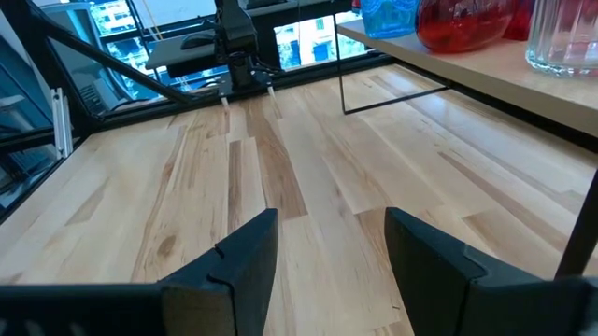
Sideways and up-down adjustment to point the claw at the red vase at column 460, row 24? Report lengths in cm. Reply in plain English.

In the wrist camera view, aligning the jaws with the red vase at column 460, row 24 takes a move of 9.9 centimeters to the right and 7.6 centimeters up.

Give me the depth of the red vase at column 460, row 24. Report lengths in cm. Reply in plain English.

The red vase at column 460, row 24 appears at a camera distance of 21.3 centimeters.

